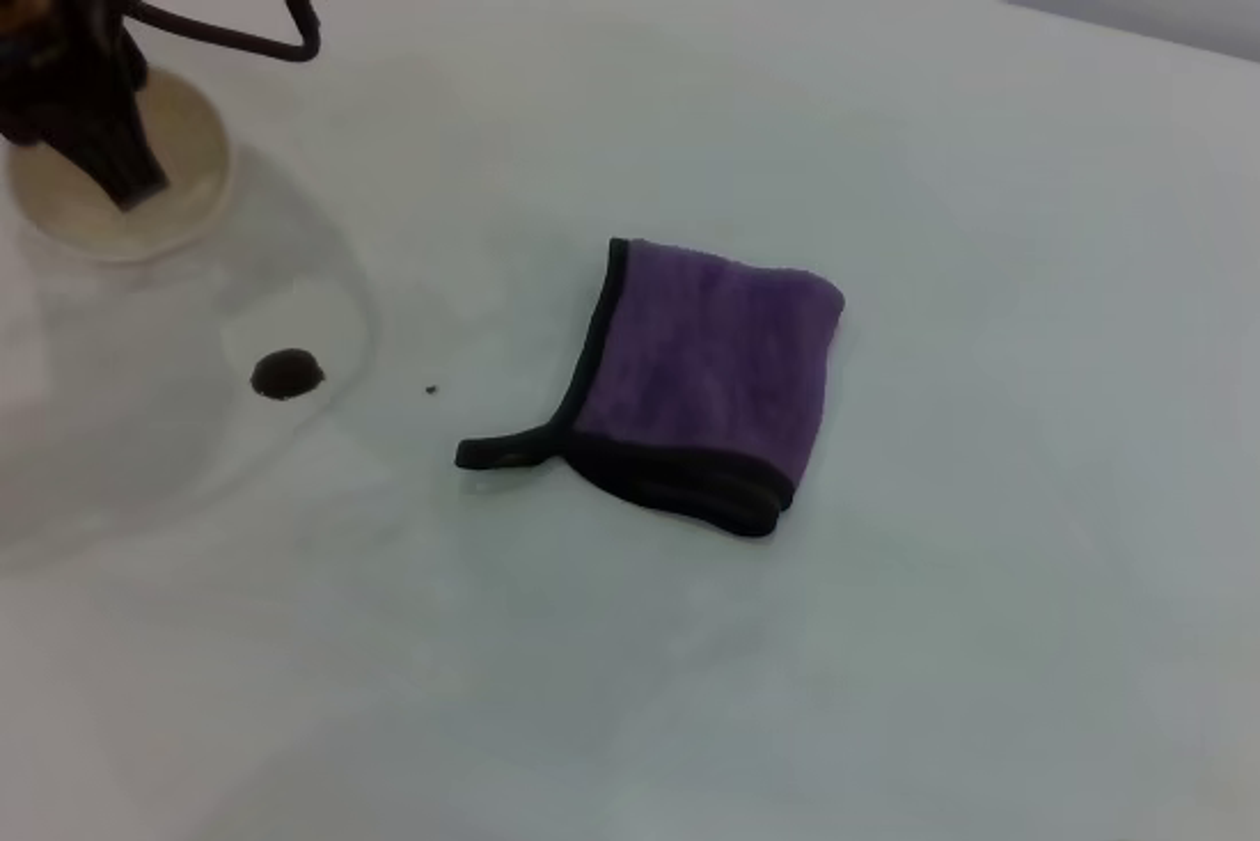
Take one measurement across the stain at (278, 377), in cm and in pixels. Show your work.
Physical size ≈ 2.8 cm
Opposite edges: (254, 390), (315, 359)
Size in the image = sqrt((315 - 254)^2 + (390 - 359)^2) = 68 px
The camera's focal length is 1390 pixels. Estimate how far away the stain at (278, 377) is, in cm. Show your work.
Depth = focal length * physical size / size in the image = 1390 * 2.8 / 68 = 57.2 cm
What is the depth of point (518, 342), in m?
0.59
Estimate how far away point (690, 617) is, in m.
0.53
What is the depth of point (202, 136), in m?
0.62
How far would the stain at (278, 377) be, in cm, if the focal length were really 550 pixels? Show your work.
Depth = focal length * physical size / size in the image = 550 * 2.8 / 68 = 22.6 cm
